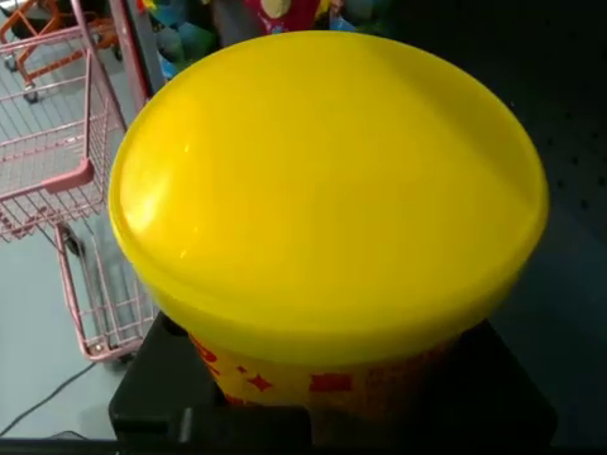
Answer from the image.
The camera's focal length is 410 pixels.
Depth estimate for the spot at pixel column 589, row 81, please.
Around 30.0 cm.
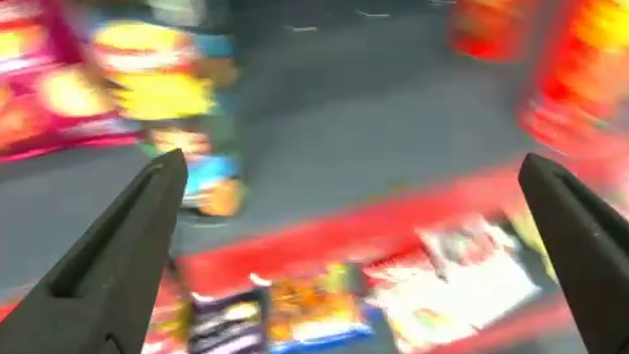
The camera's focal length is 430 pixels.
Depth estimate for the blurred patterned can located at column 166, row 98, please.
Around 26.6 cm.
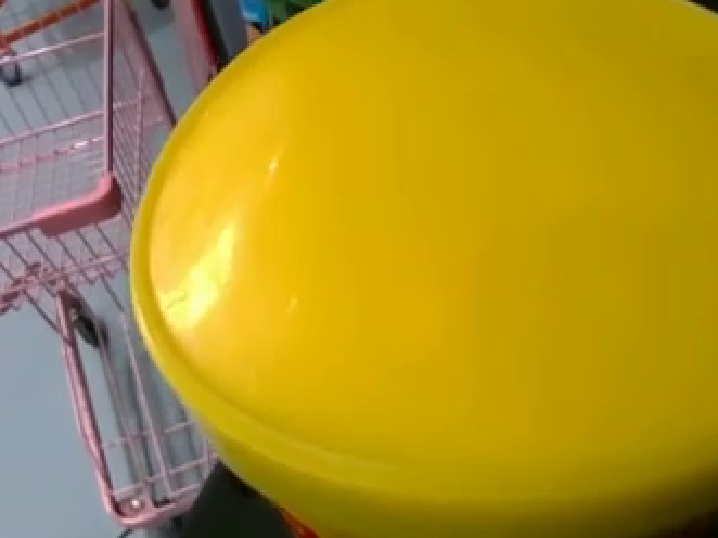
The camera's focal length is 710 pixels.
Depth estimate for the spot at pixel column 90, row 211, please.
Around 72.8 cm.
